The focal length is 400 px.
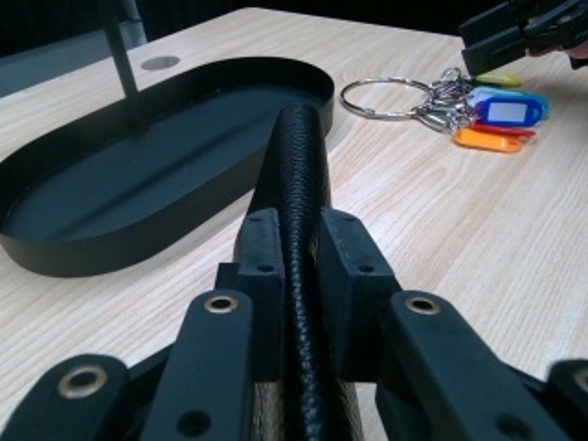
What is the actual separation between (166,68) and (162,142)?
190mm

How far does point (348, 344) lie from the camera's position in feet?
0.265

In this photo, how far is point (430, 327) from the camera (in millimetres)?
67

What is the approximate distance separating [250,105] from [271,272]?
33.5 centimetres

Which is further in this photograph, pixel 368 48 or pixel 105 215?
pixel 368 48

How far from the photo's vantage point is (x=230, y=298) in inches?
2.83

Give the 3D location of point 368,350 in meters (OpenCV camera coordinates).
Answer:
(0.015, 0.026, 0.081)

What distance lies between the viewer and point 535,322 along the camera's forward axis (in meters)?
0.202

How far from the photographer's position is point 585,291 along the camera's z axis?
0.216 metres

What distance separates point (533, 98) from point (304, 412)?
0.349 meters

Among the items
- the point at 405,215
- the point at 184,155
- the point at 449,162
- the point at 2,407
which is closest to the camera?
the point at 2,407

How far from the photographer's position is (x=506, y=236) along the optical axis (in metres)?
0.247

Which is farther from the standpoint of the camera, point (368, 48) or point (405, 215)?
point (368, 48)

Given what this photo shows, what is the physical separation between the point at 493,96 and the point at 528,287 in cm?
19.4

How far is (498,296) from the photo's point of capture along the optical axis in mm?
214

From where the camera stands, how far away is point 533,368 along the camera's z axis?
0.605 ft

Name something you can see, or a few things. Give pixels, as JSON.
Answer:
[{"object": "black leather case", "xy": [298, 157]}]

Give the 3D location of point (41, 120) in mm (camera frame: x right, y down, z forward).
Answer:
(-262, -104, 390)
